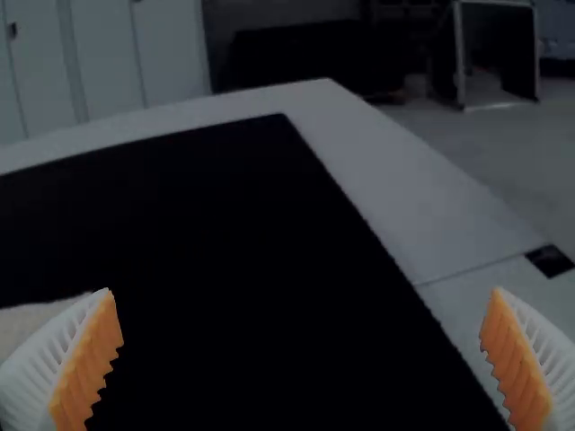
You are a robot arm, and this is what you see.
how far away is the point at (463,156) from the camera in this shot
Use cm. 275.4cm
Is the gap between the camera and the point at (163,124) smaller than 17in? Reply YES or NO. NO
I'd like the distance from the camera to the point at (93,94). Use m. 3.175m
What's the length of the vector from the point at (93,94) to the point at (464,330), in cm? 335.2cm
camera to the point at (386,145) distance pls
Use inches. 30.7in
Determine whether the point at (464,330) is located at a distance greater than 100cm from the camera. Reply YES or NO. NO
